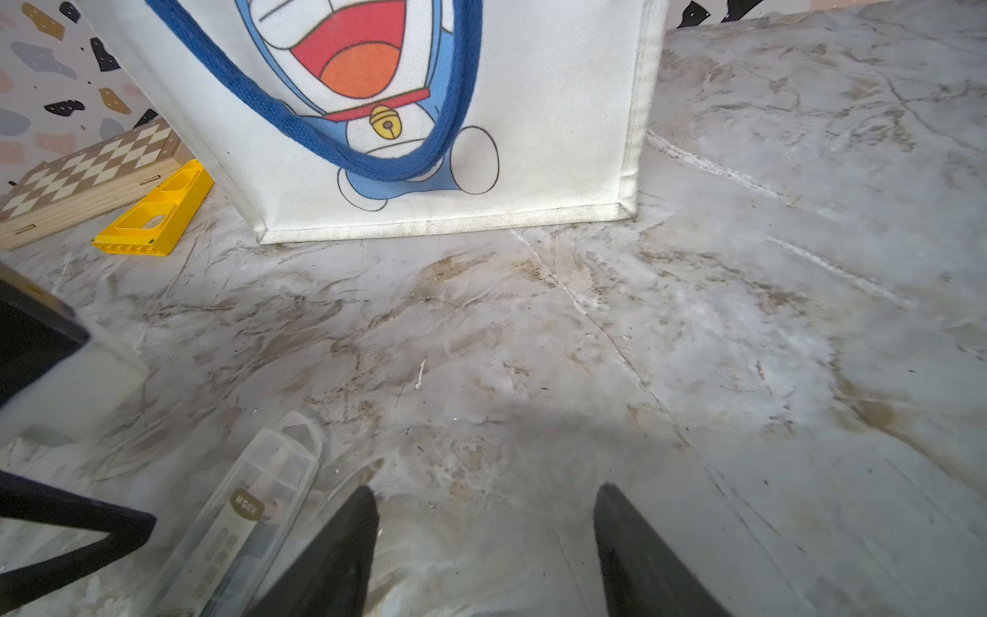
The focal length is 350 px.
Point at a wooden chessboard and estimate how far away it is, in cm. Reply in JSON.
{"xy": [80, 181], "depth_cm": 40.3}
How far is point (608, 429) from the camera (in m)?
0.169
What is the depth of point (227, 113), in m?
0.230
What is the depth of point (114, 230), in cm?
35.5
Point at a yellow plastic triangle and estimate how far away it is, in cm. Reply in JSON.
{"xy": [159, 214], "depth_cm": 37.5}
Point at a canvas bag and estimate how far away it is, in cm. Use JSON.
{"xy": [561, 106], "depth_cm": 19.5}
